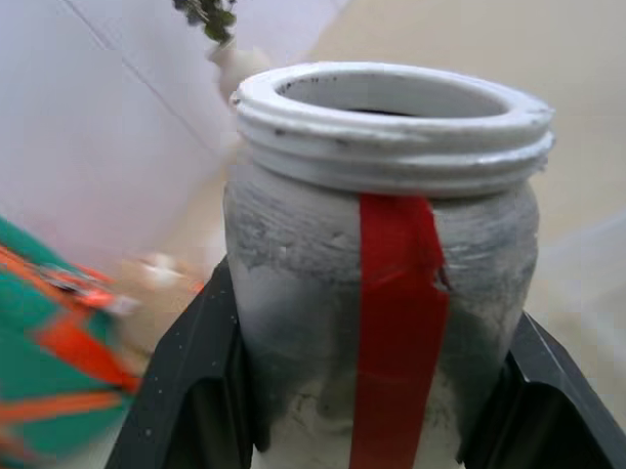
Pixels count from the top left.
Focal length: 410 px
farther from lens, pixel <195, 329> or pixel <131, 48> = pixel <131, 48>
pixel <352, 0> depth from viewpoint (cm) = 77.6
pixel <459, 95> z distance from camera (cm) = 6.5
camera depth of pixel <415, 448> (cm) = 6.2
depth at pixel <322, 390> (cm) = 5.8
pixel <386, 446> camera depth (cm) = 6.2
